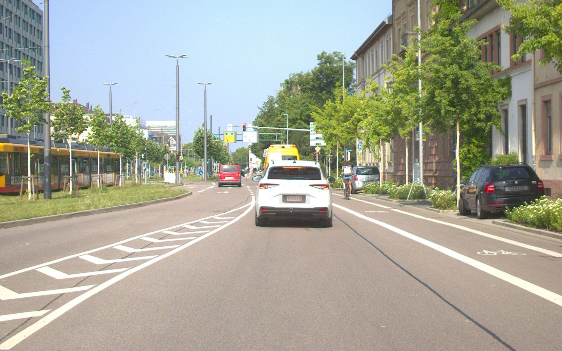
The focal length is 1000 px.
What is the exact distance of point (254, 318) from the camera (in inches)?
402

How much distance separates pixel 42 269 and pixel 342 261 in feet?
16.3

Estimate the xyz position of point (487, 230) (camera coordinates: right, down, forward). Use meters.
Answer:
(5.49, 1.52, 26.38)

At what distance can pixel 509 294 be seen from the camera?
12576mm

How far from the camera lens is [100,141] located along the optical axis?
6331 centimetres

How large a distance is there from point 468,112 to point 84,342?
2626 centimetres

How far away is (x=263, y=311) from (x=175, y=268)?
484 centimetres

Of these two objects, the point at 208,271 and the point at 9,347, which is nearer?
the point at 9,347

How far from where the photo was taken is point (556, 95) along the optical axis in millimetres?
36172

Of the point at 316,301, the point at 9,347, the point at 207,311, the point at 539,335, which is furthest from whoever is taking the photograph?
the point at 316,301

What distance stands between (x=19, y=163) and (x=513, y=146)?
27.7 m

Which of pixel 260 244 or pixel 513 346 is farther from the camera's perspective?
pixel 260 244

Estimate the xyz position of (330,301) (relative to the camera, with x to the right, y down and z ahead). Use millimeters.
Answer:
(604, 1509, 11728)

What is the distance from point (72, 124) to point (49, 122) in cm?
974

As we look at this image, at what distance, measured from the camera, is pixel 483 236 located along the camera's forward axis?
78.9 feet

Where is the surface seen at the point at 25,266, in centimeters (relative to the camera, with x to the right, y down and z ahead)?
(-392, 144, 1548)

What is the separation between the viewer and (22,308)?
424 inches

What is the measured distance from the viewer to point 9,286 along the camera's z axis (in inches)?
503

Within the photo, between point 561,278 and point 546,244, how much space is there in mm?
6495

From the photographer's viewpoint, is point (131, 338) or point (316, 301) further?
point (316, 301)

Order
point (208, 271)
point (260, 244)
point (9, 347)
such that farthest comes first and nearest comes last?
point (260, 244)
point (208, 271)
point (9, 347)

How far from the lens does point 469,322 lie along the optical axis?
10109mm

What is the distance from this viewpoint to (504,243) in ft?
71.0
